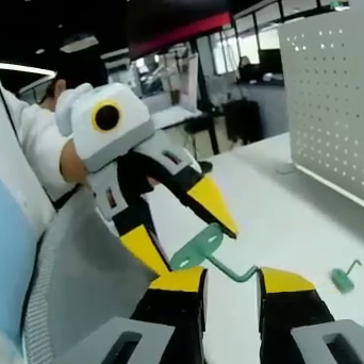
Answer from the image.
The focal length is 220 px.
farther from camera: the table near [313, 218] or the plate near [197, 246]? The more distant is the table.
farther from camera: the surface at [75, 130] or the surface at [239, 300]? The more distant is the surface at [239, 300].
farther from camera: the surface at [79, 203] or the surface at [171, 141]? The more distant is the surface at [79, 203].
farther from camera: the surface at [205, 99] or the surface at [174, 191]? The more distant is the surface at [205, 99].
